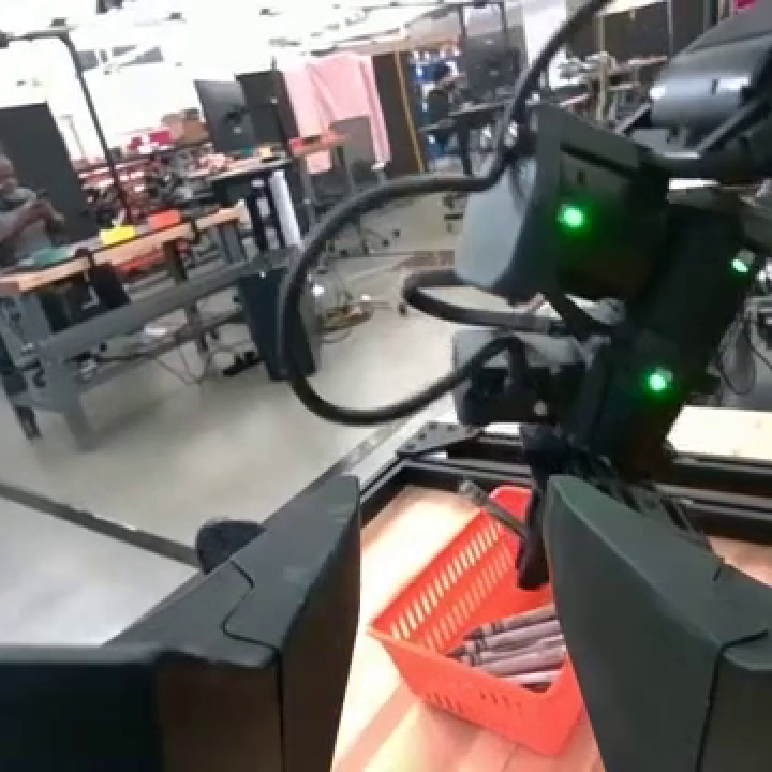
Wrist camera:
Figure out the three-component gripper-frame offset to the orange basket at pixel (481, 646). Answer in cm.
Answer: right 3.7 cm, then down 22.4 cm, then forward 23.5 cm
